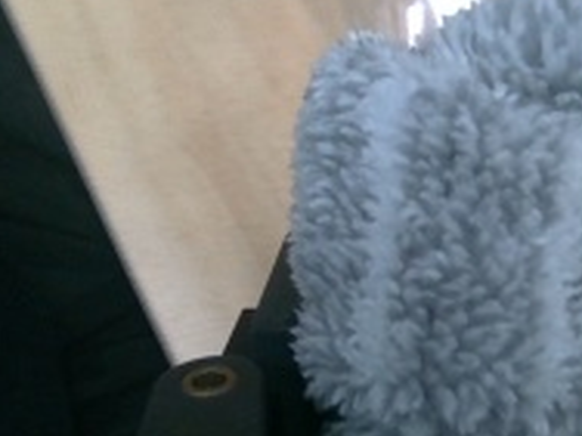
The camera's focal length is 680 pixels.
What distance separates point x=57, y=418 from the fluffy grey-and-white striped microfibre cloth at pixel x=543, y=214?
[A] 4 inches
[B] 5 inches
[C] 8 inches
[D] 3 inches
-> [C]
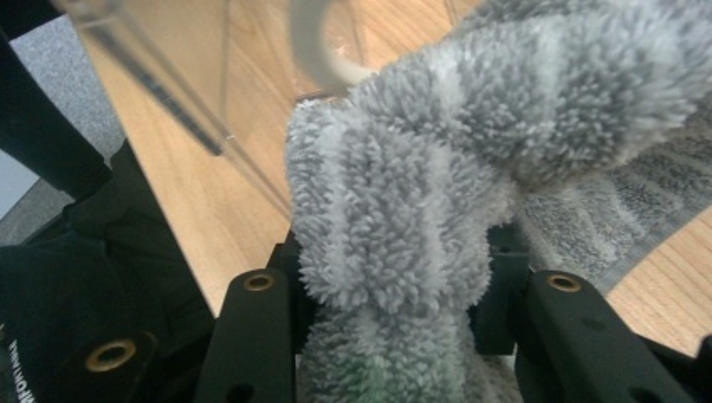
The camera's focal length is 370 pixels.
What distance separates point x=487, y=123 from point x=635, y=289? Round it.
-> 5 inches
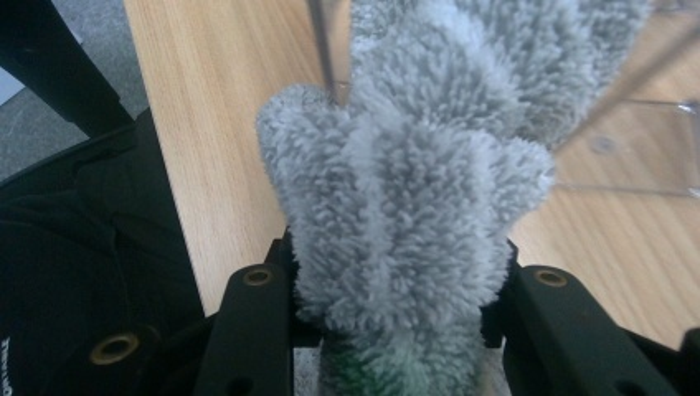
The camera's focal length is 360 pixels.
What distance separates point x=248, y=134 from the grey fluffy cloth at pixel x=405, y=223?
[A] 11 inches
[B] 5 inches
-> [B]
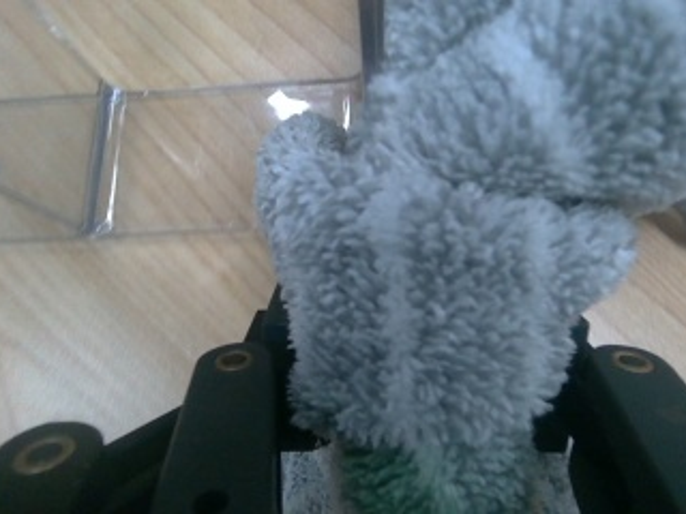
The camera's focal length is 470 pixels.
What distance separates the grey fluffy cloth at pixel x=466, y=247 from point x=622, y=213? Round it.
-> 1 inch
